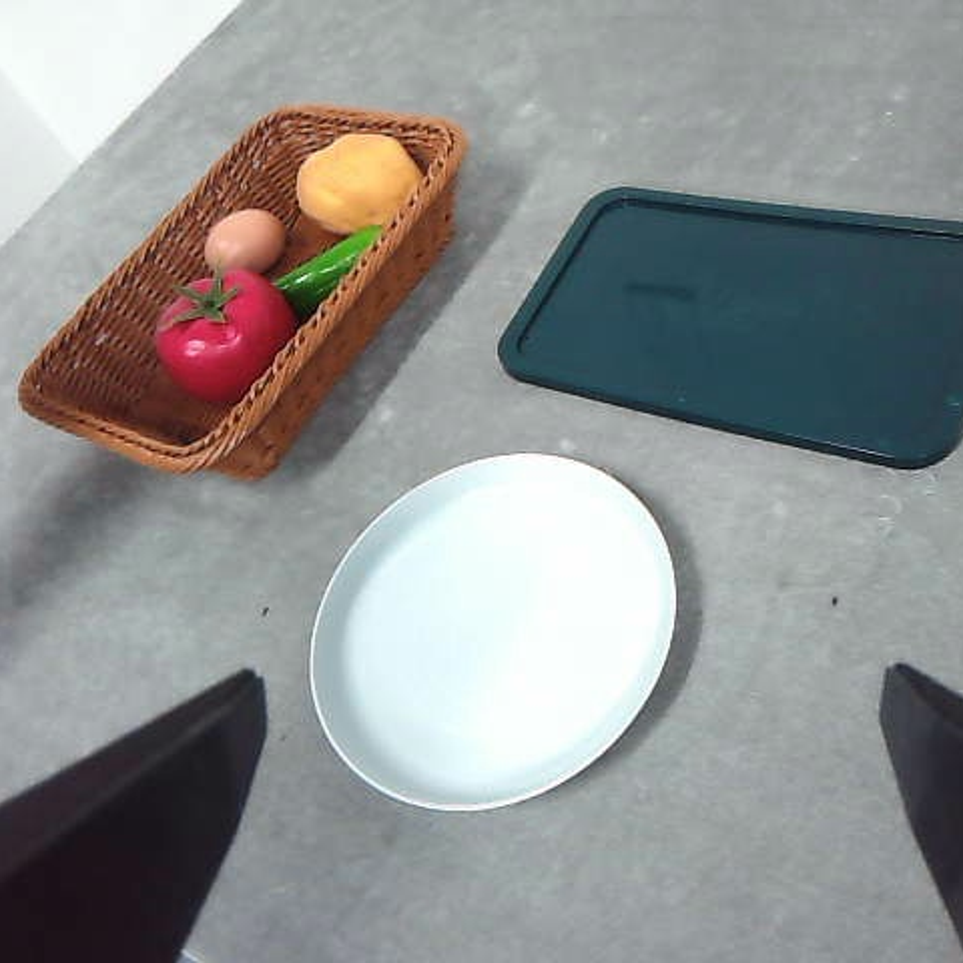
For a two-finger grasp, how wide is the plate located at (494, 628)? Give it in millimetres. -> 186 mm.
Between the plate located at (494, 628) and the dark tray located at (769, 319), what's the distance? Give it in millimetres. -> 231 mm.
